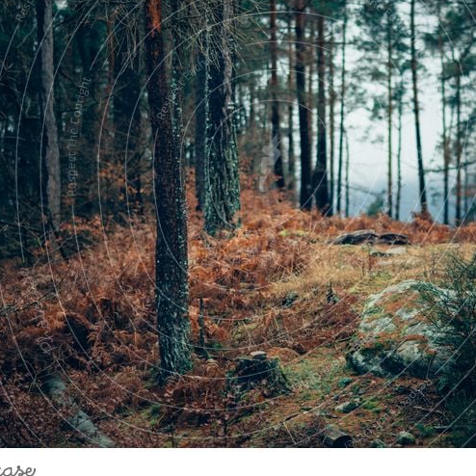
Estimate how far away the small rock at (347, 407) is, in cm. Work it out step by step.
Edges: (337, 412), (358, 401)
True size ≈ 26.0 cm
Apparent size = √((358 − 337)² + (412 − 401)²) = 24 px
Focal length ≈ 590 px
Distance from the camera = focal length × true size / apparent size = 590 × 26.0 / 24 = 639.2 cm
